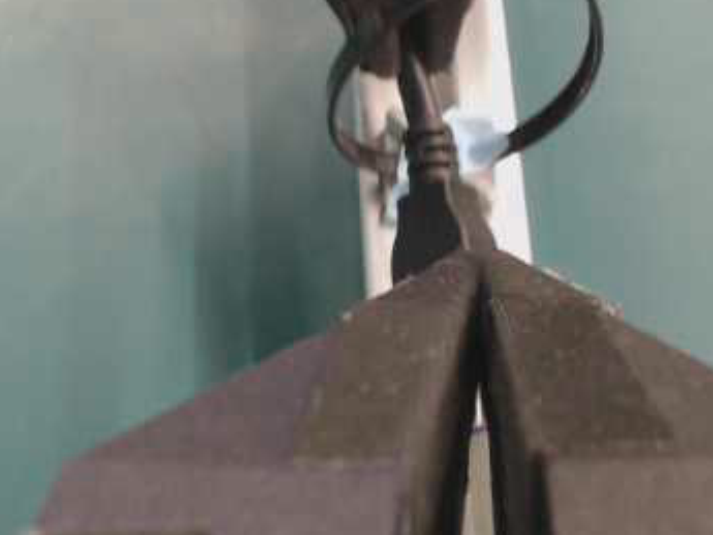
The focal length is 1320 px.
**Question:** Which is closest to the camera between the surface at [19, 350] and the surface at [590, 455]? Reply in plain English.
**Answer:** That's the surface at [590, 455].

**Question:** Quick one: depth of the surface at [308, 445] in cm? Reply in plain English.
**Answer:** Its depth is about 8.5 centimetres.

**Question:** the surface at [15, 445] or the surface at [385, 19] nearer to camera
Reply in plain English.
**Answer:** The surface at [385, 19] is closer to the camera.

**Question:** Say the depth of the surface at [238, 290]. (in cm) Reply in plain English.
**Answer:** 25.7 centimetres from the camera.

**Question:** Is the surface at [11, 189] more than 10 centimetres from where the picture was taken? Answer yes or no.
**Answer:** Yes.

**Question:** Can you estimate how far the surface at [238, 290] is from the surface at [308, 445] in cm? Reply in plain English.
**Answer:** Around 17.3 centimetres.

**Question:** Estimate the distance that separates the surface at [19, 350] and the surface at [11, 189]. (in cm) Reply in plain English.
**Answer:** Roughly 3.4 centimetres in a straight line.

